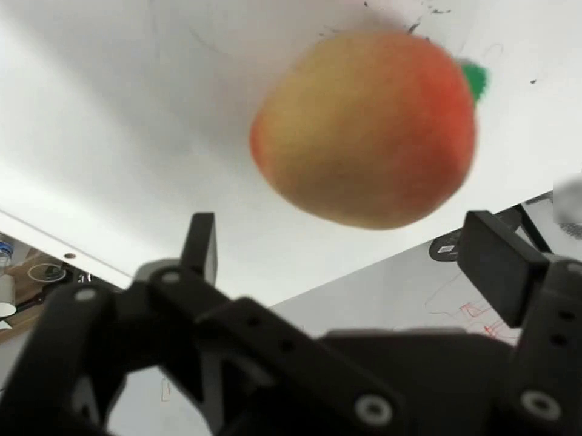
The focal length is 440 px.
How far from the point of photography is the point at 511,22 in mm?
204

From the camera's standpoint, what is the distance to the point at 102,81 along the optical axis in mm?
172

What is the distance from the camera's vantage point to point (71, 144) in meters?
0.19

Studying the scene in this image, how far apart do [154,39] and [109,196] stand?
9.1cm

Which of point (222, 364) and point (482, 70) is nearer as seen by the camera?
point (222, 364)

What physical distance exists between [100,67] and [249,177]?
93 millimetres

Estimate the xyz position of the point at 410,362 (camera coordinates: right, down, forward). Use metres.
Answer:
(0.023, 0.028, 0.088)

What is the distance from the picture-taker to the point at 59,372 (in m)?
0.08

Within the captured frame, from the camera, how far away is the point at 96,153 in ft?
0.65

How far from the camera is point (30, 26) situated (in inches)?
5.80

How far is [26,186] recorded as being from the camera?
0.20 metres

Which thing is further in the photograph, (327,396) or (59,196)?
(59,196)

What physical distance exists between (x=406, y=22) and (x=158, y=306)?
15.7cm

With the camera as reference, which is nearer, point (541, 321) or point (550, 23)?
point (541, 321)

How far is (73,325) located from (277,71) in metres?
0.14

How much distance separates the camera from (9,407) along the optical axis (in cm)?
7.1

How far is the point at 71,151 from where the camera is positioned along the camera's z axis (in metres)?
0.20

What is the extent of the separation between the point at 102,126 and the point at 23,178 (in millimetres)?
48

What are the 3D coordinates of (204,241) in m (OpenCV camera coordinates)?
(-0.026, 0.007, 0.130)

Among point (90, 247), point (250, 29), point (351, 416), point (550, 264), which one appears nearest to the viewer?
point (351, 416)

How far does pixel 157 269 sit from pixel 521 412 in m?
0.09

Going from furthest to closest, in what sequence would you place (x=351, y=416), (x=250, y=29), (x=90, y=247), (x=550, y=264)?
(x=90, y=247), (x=250, y=29), (x=550, y=264), (x=351, y=416)

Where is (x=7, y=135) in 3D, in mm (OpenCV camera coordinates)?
(-118, -34, 179)
